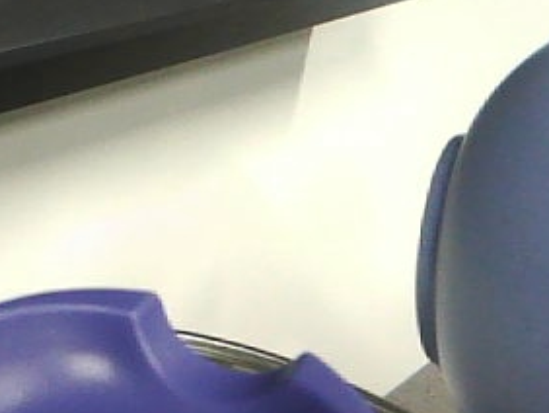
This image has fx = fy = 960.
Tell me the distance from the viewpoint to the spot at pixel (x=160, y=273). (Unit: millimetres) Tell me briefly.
Maybe 486mm.
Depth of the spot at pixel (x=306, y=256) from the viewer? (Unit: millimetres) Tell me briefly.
It's 591mm away.
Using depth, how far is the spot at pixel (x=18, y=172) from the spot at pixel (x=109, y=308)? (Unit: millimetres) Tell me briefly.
Close to 283mm.
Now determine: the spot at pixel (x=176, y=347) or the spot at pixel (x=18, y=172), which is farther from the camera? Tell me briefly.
The spot at pixel (x=18, y=172) is farther.
